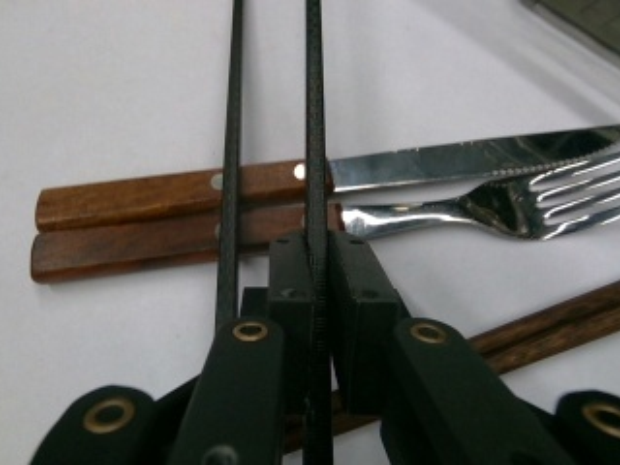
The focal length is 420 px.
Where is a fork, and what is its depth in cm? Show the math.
Location: (539, 206)
Endpoints: (513, 178), (526, 237)
Apparent span = √((526 − 513)² + (237 − 178)²) = 60 px
Physical span ≈ 2.0 cm
Depth = focal length × physical span / apparent span = 420 × 2.0 / 60 = 14.0 cm
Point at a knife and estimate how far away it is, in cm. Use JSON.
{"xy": [126, 200], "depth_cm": 13.4}
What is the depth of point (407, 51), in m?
0.170
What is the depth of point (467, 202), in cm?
13.4
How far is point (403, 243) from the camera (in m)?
0.135
